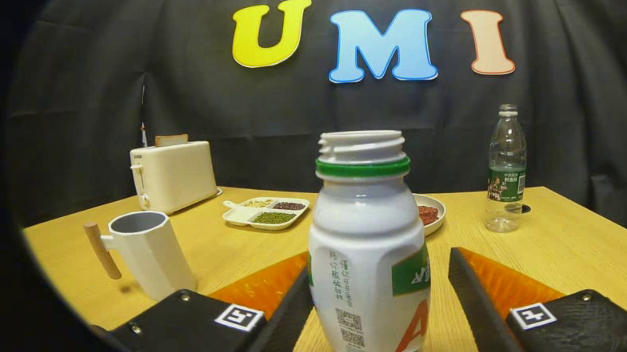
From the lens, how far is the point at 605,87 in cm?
37.1

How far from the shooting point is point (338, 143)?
0.096 meters

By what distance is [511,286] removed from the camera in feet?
0.268

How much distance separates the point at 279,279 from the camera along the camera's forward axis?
0.119 meters

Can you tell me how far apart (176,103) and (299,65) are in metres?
0.516

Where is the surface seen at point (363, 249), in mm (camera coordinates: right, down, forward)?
(17, 31, 93)

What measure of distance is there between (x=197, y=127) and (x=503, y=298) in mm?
965

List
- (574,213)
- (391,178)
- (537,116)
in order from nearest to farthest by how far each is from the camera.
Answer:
(391,178) → (574,213) → (537,116)

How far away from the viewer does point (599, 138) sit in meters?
0.429

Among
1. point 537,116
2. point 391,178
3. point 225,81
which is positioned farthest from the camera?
point 225,81

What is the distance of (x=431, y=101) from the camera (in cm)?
64.7

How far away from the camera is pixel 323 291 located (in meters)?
0.107

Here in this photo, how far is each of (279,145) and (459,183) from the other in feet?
1.814

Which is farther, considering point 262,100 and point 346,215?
point 262,100

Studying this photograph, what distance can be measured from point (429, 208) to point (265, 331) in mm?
433

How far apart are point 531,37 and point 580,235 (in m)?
0.739

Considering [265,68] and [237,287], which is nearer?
[237,287]

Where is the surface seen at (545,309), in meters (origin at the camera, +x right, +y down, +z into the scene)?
(0.074, 0.059, 0.053)

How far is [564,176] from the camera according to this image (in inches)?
21.21

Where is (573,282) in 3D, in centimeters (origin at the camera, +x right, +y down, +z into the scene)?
(26.0, 15.0, 15.4)

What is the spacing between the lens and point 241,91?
79.3 centimetres

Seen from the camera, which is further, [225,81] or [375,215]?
[225,81]

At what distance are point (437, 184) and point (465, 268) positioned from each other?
2.130 ft
